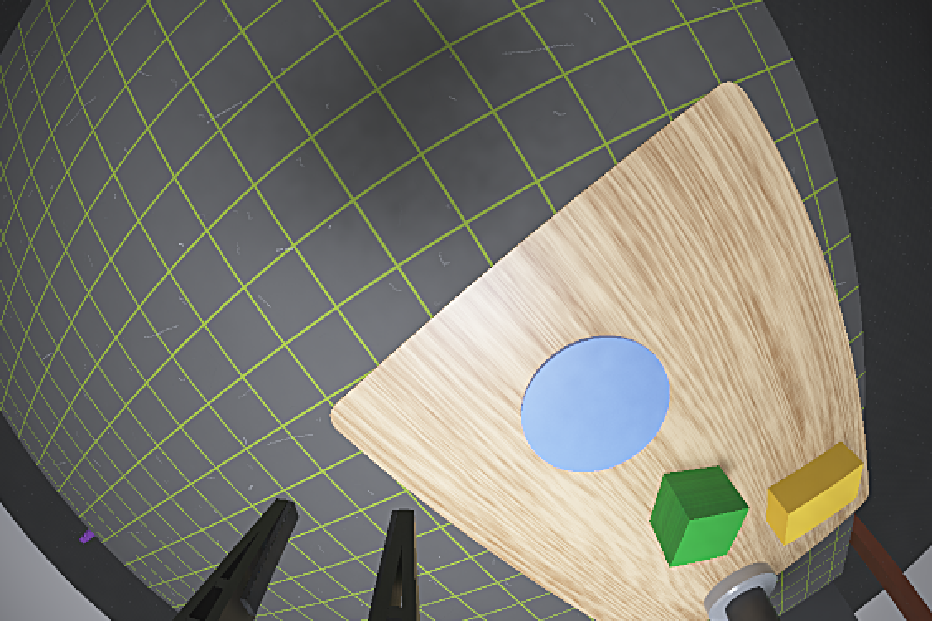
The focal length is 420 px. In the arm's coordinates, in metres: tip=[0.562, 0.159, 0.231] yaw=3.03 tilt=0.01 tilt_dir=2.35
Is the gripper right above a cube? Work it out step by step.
Cube: pixel (697, 515)
Going straight down, the gripper lands at: (417, 316)
Offset right in the image ≈ 0.179 m
Offset up in the image ≈ -0.119 m
Image right, in the arm's axes = (cos(yaw), sin(yaw)) = (cos(3.03), sin(3.03)) = (-0.994, 0.111)
Image up, in the arm's axes = (-sin(yaw), cos(yaw)) = (-0.111, -0.994)
Move = offset right × image right + offset up × image up = 0.179 × (-0.994, 0.111) + (-0.119) × (-0.111, -0.994) = (-0.165, 0.138) m
Target = tip + move = (0.562, 0.159) + (-0.165, 0.138) = (0.397, 0.297) m
Distance to move = √((-0.165)² + 0.138²) = 0.215 m
Lined up (within 0.02 m)? 0.215 ≥ 0.02, so no
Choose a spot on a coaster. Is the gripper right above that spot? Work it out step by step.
Coaster: pixel (595, 403)
Going straight down, the gripper lands at: (417, 316)
Offset right in the image ≈ 0.107 m
Offset up in the image ≈ -0.053 m
Image right, in the arm's axes = (cos(yaw), sin(yaw)) = (cos(3.03), sin(3.03)) = (-0.994, 0.111)
Image up, in the arm's axes = (-sin(yaw), cos(yaw)) = (-0.111, -0.994)
Move = offset right × image right + offset up × image up = 0.107 × (-0.994, 0.111) + (-0.053) × (-0.111, -0.994) = (-0.100, 0.065) m
Target = tip + move = (0.562, 0.159) + (-0.100, 0.065) = (0.462, 0.224) m
Distance to move = √((-0.100)² + 0.065²) = 0.119 m
Lined up (within 0.02 m)? 0.119 ≥ 0.02, so no
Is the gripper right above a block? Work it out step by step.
Block: pixel (813, 492)
Going straight down, the gripper lands at: (417, 316)
Offset right in the image ≈ 0.320 m
Offset up in the image ≈ -0.139 m
Image right, in the arm's axes = (cos(yaw), sin(yaw)) = (cos(3.03), sin(3.03)) = (-0.994, 0.111)
Image up, in the arm's axes = (-sin(yaw), cos(yaw)) = (-0.111, -0.994)
Move = offset right × image right + offset up × image up = 0.320 × (-0.994, 0.111) + (-0.139) × (-0.111, -0.994) = (-0.303, 0.174) m
Target = tip + move = (0.562, 0.159) + (-0.303, 0.174) = (0.259, 0.333) m
Distance to move = √((-0.303)² + 0.174²) = 0.349 m
Lined up (within 0.02 m)? 0.349 ≥ 0.02, so no
